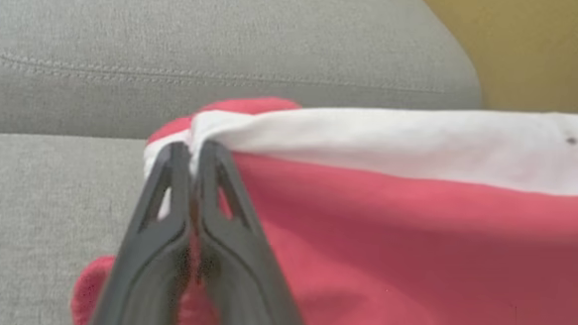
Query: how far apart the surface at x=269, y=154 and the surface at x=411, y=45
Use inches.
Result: around 17.5 in
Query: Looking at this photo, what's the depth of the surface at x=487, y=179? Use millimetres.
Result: around 148 mm
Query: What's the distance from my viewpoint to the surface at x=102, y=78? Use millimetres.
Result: around 363 mm
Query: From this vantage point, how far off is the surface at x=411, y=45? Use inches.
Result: around 20.7 in
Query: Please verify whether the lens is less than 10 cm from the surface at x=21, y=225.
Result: no
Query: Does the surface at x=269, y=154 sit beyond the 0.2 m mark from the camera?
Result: no
